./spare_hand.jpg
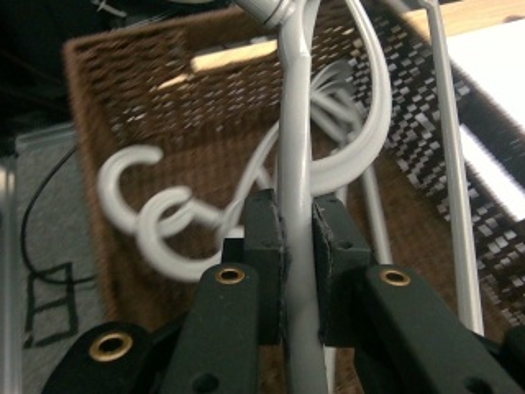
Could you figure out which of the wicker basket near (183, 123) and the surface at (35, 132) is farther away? surface at (35, 132)
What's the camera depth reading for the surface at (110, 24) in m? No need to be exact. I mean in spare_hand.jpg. 1.33
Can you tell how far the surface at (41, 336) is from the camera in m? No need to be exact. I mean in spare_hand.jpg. 0.90
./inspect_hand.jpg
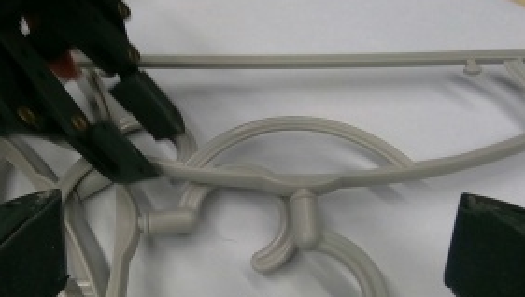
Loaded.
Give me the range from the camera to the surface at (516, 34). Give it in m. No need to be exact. 0.33
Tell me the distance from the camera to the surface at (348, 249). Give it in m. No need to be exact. 0.21
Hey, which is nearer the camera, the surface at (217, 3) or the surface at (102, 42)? surface at (102, 42)
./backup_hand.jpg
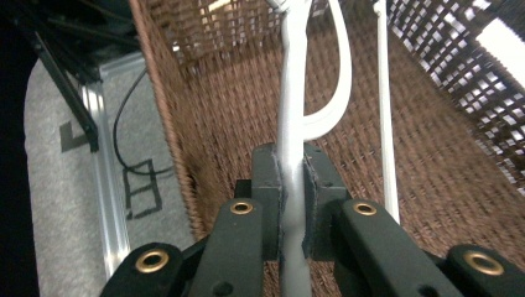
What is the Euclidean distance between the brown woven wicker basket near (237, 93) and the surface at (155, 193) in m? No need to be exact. 0.81
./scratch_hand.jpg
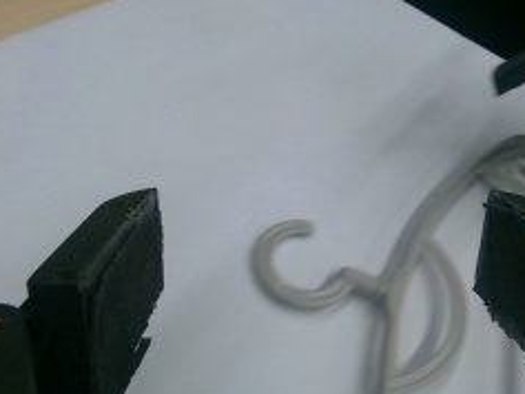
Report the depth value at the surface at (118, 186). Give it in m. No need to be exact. 0.32
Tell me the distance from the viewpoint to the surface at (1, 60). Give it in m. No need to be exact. 0.37
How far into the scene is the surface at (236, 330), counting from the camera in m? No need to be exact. 0.27
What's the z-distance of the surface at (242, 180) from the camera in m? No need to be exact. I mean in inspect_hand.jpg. 0.23
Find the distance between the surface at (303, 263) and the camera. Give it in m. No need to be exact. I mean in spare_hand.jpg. 0.09
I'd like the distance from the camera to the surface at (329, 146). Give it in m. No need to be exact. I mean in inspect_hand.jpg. 0.26
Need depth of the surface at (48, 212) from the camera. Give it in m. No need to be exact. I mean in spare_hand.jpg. 1.09
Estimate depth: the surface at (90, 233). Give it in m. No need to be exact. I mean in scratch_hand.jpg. 0.08
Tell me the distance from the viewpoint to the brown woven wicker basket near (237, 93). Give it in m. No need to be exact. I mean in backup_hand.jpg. 0.30
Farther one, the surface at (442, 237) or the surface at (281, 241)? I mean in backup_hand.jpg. surface at (442, 237)
